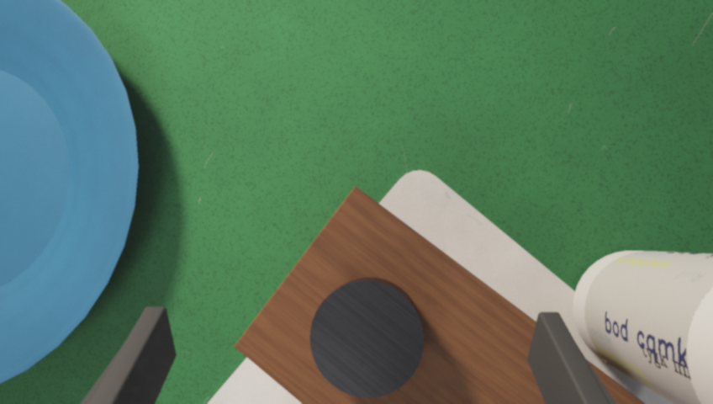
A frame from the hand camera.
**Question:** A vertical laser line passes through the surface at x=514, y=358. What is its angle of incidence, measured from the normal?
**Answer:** 0°

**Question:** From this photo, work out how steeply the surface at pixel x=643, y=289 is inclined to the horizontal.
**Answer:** 90°

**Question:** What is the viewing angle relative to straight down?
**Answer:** 7°

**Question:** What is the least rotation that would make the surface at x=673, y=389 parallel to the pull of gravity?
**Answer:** 0°

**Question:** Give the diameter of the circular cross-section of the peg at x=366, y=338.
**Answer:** 40mm

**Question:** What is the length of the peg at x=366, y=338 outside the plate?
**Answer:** 18mm

